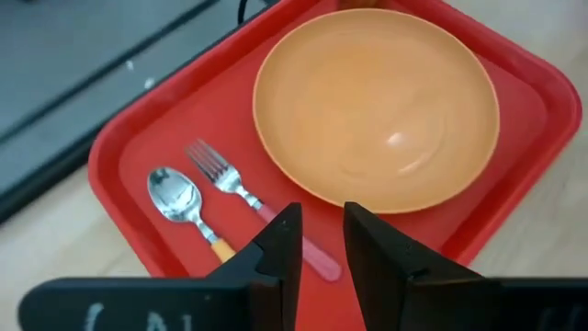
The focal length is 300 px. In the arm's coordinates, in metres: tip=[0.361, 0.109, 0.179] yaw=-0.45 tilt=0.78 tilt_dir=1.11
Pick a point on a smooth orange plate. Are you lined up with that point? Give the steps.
Smooth orange plate: pixel (377, 102)
Where the gripper would land if lowered vertically: (307, 272)
Error right in the picture ≈ 0.084 m
Error up in the picture ≈ 0.186 m
Picture right, in the arm's axes = (cos(yaw), sin(yaw)) = (cos(-0.45), sin(-0.45)) = (0.900, -0.435)
Picture up, in the arm's axes = (-sin(yaw), cos(yaw)) = (0.435, 0.900)
Move = error right × picture right + error up × picture up = 0.084 × (0.900, -0.435) + 0.186 × (0.435, 0.900) = (0.157, 0.131) m
Target = tip + move = (0.361, 0.109) + (0.157, 0.131) = (0.518, 0.240) m
Distance to move = √(0.157² + 0.131²) = 0.204 m
Lined up (within 0.02 m)? 0.204 ≥ 0.02, so no
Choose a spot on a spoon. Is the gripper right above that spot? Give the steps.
Spoon: pixel (175, 192)
Where the gripper would land if lowered vertically: (307, 272)
Error right in the picture ≈ -0.134 m
Error up in the picture ≈ 0.075 m
Picture right, in the arm's axes = (cos(yaw), sin(yaw)) = (cos(-0.45), sin(-0.45)) = (0.900, -0.435)
Picture up, in the arm's axes = (-sin(yaw), cos(yaw)) = (0.435, 0.900)
Move = error right × picture right + error up × picture up = -0.134 × (0.900, -0.435) + 0.075 × (0.435, 0.900) = (-0.088, 0.126) m
Target = tip + move = (0.361, 0.109) + (-0.088, 0.126) = (0.273, 0.235) m
Distance to move = √((-0.088)² + 0.126²) = 0.154 m
Lined up (within 0.02 m)? 0.154 ≥ 0.02, so no
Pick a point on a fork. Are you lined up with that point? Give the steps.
Fork: pixel (217, 169)
Where the gripper would land if lowered vertically: (307, 272)
Error right in the picture ≈ -0.094 m
Error up in the picture ≈ 0.103 m
Picture right, in the arm's axes = (cos(yaw), sin(yaw)) = (cos(-0.45), sin(-0.45)) = (0.900, -0.435)
Picture up, in the arm's axes = (-sin(yaw), cos(yaw)) = (0.435, 0.900)
Move = error right × picture right + error up × picture up = -0.094 × (0.900, -0.435) + 0.103 × (0.435, 0.900) = (-0.040, 0.134) m
Target = tip + move = (0.361, 0.109) + (-0.040, 0.134) = (0.321, 0.243) m
Distance to move = √((-0.040)² + 0.134²) = 0.140 m
Lined up (within 0.02 m)? 0.140 ≥ 0.02, so no
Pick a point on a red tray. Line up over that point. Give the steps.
Red tray: pixel (197, 107)
Where the gripper would land if lowered vertically: (307, 272)
Error right in the picture ≈ -0.129 m
Error up in the picture ≈ 0.187 m
Picture right, in the arm's axes = (cos(yaw), sin(yaw)) = (cos(-0.45), sin(-0.45)) = (0.900, -0.435)
Picture up, in the arm's axes = (-sin(yaw), cos(yaw)) = (0.435, 0.900)
Move = error right × picture right + error up × picture up = -0.129 × (0.900, -0.435) + 0.187 × (0.435, 0.900) = (-0.035, 0.224) m
Target = tip + move = (0.361, 0.109) + (-0.035, 0.224) = (0.326, 0.333) m
Distance to move = √((-0.035)² + 0.224²) = 0.227 m
Already lined up (within 0.02 m)? 0.227 ≥ 0.02, so no
